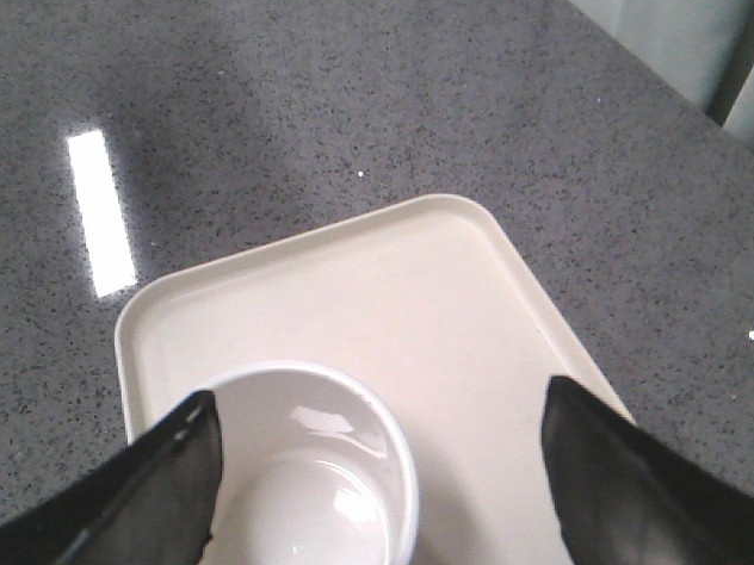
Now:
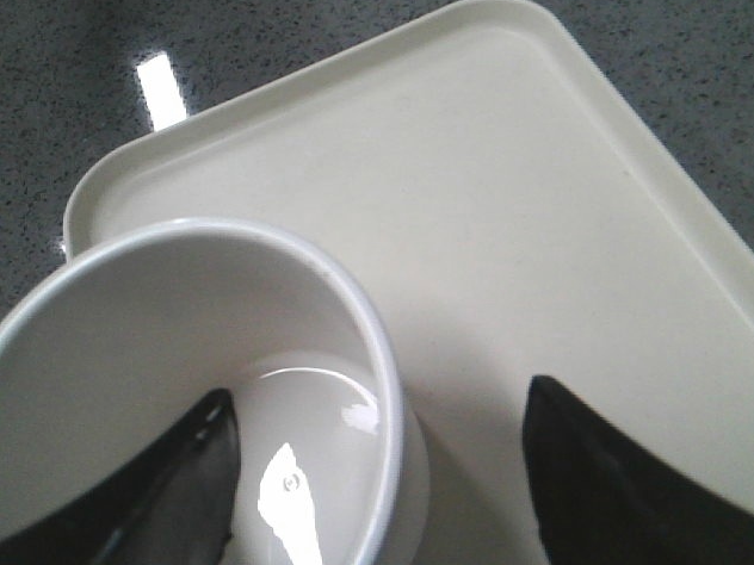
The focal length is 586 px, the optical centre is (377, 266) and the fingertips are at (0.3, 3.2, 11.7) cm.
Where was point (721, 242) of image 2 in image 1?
[595, 382]
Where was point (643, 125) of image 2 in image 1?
[549, 298]
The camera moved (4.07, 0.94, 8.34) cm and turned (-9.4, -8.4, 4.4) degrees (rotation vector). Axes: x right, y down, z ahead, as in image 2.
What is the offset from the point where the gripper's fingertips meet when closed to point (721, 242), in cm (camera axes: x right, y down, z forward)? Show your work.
In image 1: (595, 382)
Lens distortion: small, but the parallax is too slight for a reliable depth
Depth by eye ≈ 19.5 cm
Right of the camera = (x - centre x) · depth / focal length = (721 - 377) · 19.5 / 586 = 11.4 cm
Down from the camera = (y - centre y) · depth / focal length = (242 - 266) · 19.5 / 586 = -0.8 cm
Offset = (right, down, depth) - fingertips = (11.4, -0.8, 19.5) - (0.3, 3.2, 11.7) = (11.1, -4.0, 7.8) cm
Between the fingers? no
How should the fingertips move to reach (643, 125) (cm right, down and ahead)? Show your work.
In image 1: (549, 298)
Lens distortion: small
Corrected for the turn = (549, 298) rotated by (9.4, 8.4, -4.4) degrees = (647, 183)
Shift in y = 183 - 125 = 58 px
Pixels from centre = 183 - 266 = -83 px
Depth = (focal length · move down - pixels from centre · move ahead) / shift = (586 · 0.94 - (-83) · 8.34) / 58 = (550.84 - (-692.22)) / 58 = 1243.06 / 58 = 21.4 cm
Right of the camera = (x - centre x) · depth / focal length = (643 - 377) · 21.4 / 586 = 9.7 cm
Down from the camera = (y - centre y) · depth / focal length = (125 - 266) · 21.4 / 586 = -5.1 cm
Offset = (right, down, depth) - fingertips = (9.7, -5.1, 21.4) - (0.3, 3.2, 11.7) = (9.4, -8.3, 9.7) cm
Between the fingers? no
